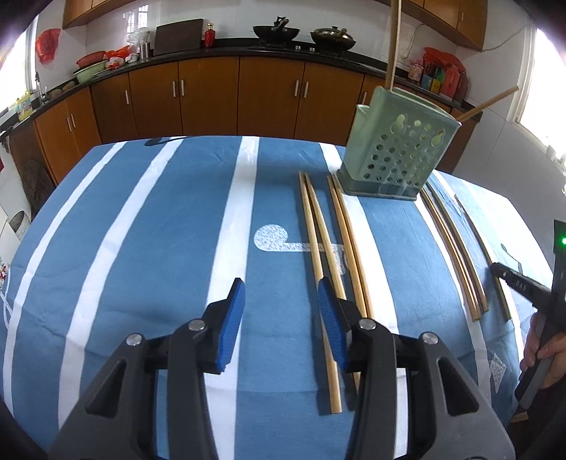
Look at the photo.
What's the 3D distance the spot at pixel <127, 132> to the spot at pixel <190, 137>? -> ~1398 millimeters
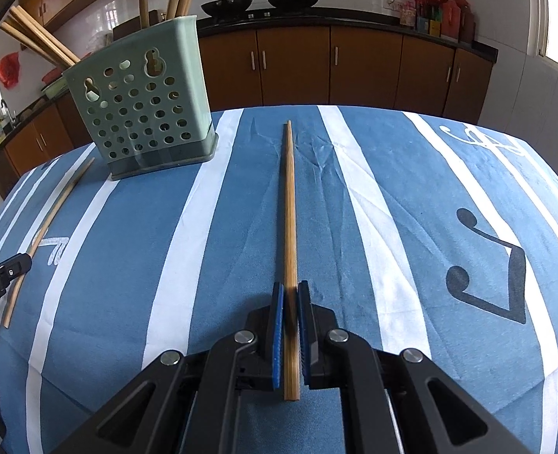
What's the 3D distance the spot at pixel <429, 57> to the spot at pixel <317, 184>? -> ~1447 millimeters
